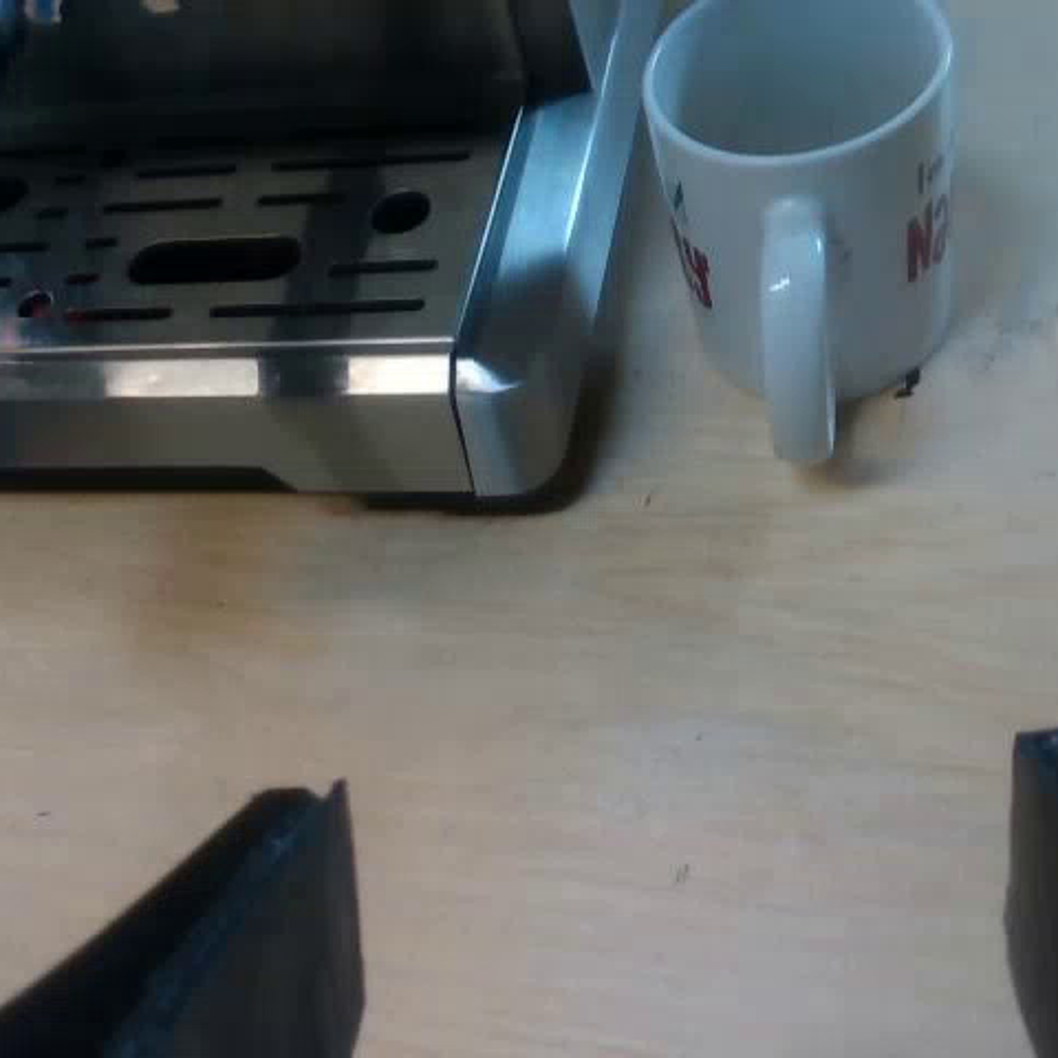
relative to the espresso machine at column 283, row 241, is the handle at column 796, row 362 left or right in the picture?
right
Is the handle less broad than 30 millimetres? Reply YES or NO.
YES
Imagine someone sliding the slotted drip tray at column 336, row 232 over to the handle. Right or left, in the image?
right
